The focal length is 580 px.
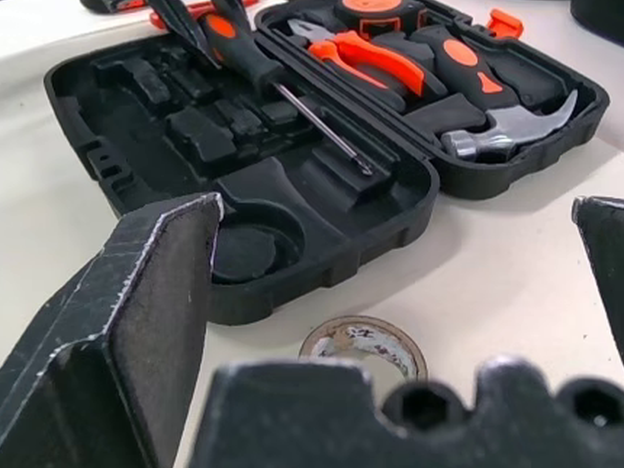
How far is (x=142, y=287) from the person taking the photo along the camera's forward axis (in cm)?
6.9

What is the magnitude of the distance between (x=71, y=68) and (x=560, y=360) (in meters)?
0.329

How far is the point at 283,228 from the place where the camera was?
267 mm

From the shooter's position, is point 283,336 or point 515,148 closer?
point 283,336

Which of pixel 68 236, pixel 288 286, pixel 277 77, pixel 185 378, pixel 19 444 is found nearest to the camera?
pixel 19 444

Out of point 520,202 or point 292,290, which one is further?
point 520,202

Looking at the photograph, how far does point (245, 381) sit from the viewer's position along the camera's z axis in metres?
0.053

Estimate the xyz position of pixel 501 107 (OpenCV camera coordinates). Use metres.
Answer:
(0.114, -0.076, 0.334)

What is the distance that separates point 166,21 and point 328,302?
23.7 centimetres

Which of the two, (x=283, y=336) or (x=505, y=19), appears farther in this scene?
(x=505, y=19)

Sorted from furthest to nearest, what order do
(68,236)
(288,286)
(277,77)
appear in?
(277,77), (68,236), (288,286)

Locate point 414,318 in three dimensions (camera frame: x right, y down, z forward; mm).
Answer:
(45, 37, 252)

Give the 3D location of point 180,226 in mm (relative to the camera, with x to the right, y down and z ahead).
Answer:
(-19, -1, 85)

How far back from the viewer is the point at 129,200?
0.278m

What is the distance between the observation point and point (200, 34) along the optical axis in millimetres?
377

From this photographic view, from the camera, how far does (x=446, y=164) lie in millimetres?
292

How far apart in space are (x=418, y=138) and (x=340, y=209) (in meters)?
0.062

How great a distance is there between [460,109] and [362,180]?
0.086 meters

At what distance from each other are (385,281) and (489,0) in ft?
1.241

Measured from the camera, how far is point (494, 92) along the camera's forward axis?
342 millimetres

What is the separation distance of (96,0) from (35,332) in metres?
0.498

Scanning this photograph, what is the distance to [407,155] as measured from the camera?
298 mm

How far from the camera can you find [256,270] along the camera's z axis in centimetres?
25.1
